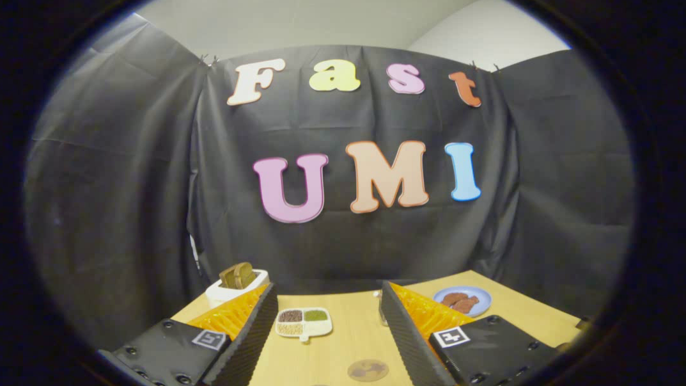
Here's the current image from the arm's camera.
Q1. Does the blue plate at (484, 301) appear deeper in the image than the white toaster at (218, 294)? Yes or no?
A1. Yes.

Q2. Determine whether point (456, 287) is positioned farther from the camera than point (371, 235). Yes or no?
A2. No.

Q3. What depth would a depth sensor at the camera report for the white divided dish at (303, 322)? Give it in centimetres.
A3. I'd say 43.0 centimeters.

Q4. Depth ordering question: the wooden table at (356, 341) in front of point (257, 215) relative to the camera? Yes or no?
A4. Yes.

